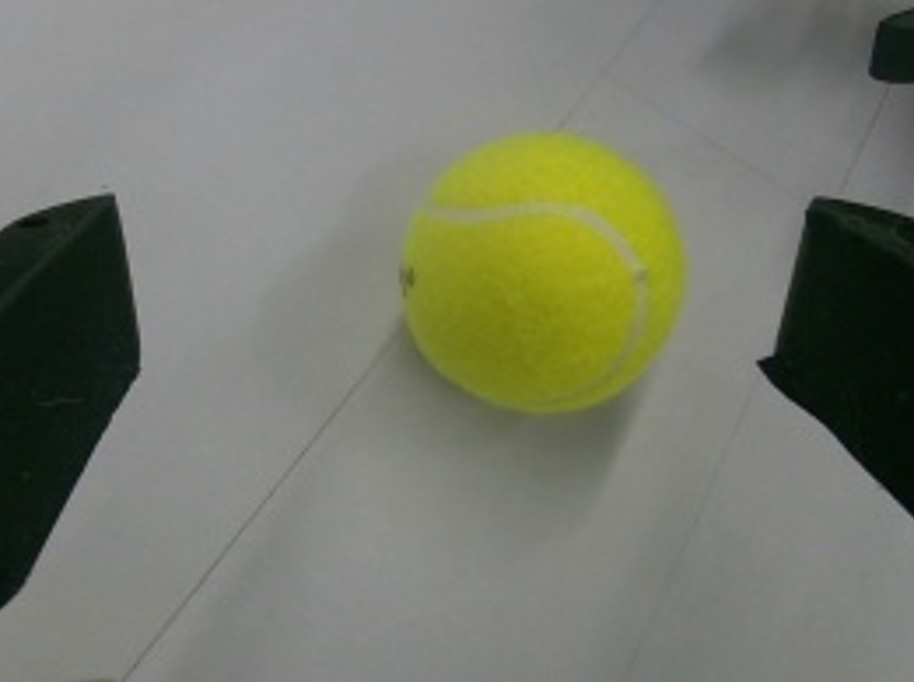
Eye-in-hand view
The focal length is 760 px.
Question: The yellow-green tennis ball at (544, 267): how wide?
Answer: 6 centimetres

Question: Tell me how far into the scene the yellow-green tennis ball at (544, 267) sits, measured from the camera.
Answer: 15 centimetres

